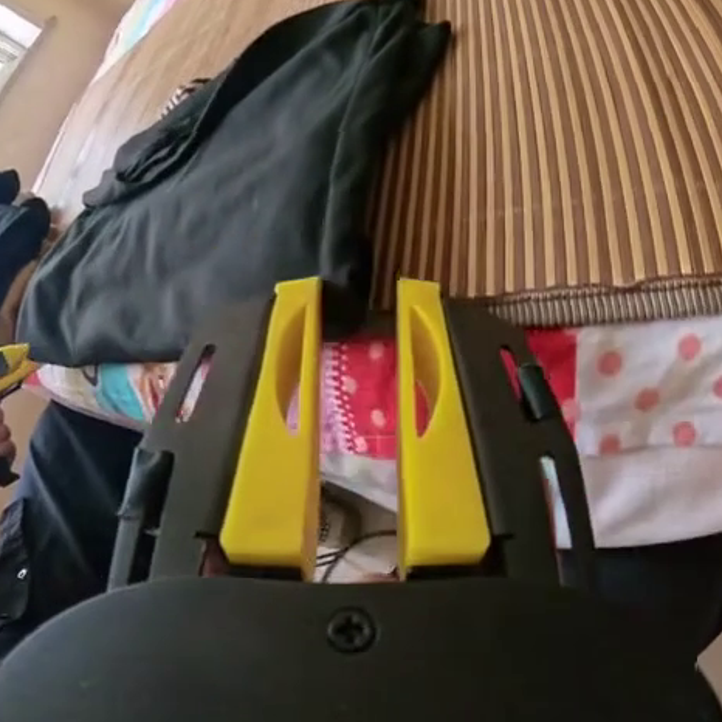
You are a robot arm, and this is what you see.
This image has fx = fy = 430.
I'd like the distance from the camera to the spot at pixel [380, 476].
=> 25.9 cm.
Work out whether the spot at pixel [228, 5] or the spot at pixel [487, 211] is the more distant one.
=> The spot at pixel [228, 5].
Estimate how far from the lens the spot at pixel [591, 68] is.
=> 19.1 cm.
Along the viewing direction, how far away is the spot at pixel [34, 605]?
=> 42.9 cm.
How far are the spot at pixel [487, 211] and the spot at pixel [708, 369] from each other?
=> 13.1 cm.
